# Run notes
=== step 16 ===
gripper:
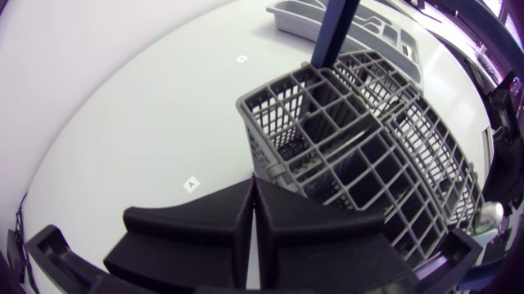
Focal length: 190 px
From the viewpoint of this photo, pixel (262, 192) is 8 centimetres away.
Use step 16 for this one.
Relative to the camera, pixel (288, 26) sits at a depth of 34 centimetres.
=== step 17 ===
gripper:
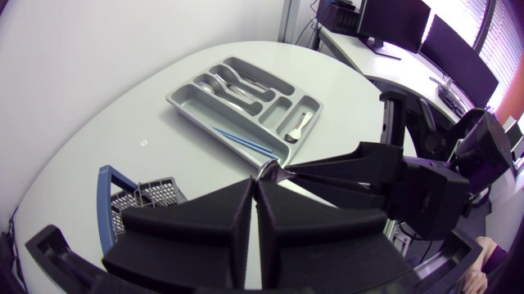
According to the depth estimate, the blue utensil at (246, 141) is 45 centimetres from the camera.
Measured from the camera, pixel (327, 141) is 47 centimetres away.
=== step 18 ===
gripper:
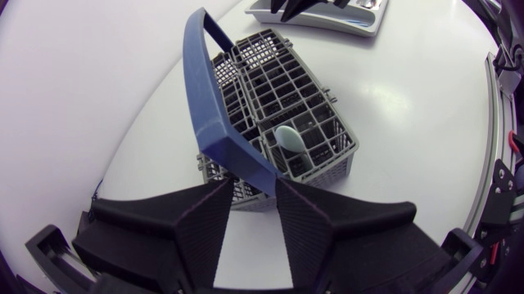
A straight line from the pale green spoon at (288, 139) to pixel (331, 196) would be 10 centimetres long.
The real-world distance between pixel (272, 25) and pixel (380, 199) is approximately 48 centimetres.
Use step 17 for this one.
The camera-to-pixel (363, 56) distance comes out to 87 centimetres.
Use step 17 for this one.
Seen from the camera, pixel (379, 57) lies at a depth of 91 centimetres.
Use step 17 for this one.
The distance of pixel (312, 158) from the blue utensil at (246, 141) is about 17 centimetres.
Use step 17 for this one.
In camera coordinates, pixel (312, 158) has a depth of 44 centimetres.
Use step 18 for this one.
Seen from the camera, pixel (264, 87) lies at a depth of 20 centimetres.
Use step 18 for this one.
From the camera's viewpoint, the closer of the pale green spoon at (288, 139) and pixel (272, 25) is the pale green spoon at (288, 139).
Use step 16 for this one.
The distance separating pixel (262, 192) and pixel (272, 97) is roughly 6 centimetres.
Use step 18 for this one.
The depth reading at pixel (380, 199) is 19 centimetres.
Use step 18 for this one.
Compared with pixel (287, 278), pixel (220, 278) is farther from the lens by 4 centimetres.
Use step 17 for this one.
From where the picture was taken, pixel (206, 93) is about 47 centimetres away.
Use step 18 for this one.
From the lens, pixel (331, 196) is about 6 centimetres away.
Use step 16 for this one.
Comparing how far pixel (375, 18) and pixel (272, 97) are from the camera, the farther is pixel (375, 18).
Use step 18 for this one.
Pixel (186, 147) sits 39 centimetres from the camera.
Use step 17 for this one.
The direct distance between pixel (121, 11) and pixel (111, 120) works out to 35 centimetres.
